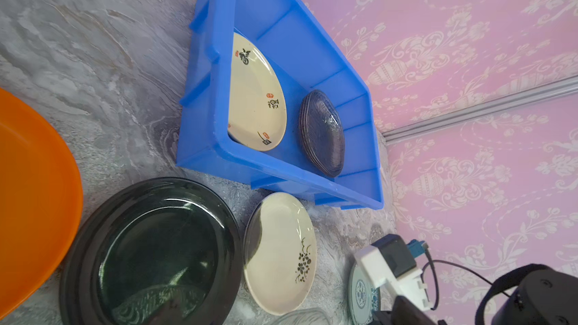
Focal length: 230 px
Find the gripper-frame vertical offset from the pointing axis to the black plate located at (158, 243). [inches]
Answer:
2.1 inches down
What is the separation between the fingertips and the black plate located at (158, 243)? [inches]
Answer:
6.3 inches
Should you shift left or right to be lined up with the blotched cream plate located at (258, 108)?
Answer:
left
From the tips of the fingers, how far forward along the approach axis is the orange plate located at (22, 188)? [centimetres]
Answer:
6.9 centimetres
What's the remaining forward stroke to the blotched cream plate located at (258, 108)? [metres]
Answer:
0.283 metres
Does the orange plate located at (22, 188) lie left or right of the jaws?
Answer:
left
